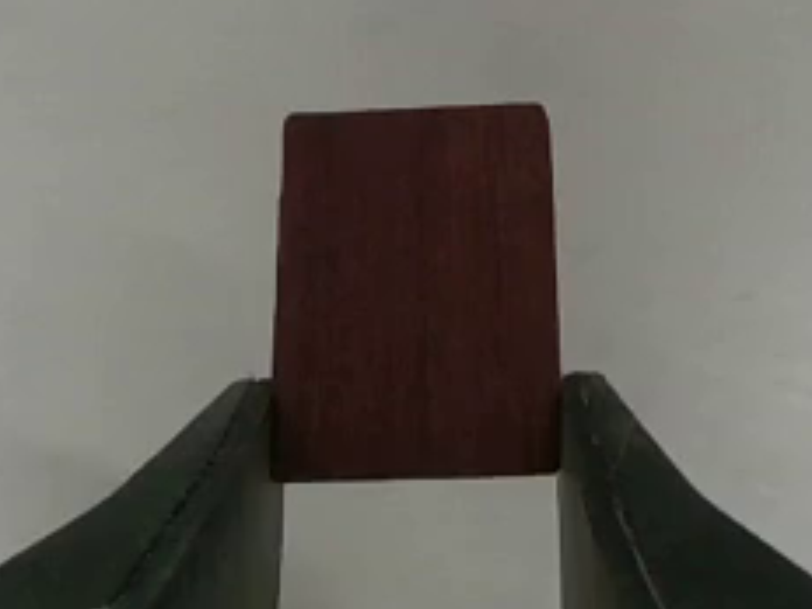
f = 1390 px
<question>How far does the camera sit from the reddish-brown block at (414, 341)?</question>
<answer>Depth: 14.3cm.</answer>
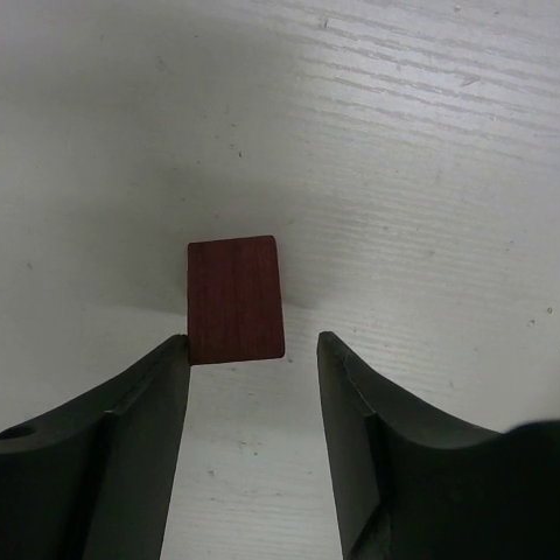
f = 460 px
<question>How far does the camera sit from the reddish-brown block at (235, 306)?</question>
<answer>Depth: 14.4cm.</answer>
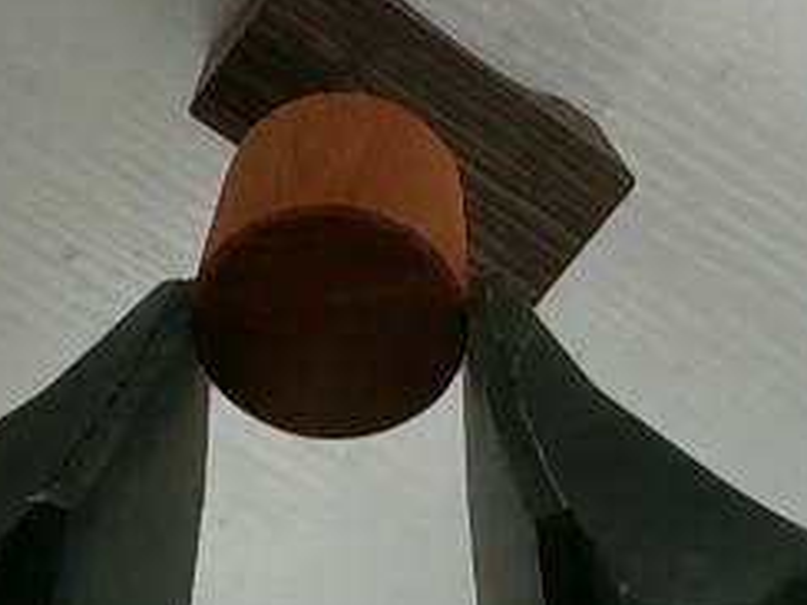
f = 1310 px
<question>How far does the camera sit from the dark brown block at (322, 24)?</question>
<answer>Depth: 17.9cm.</answer>
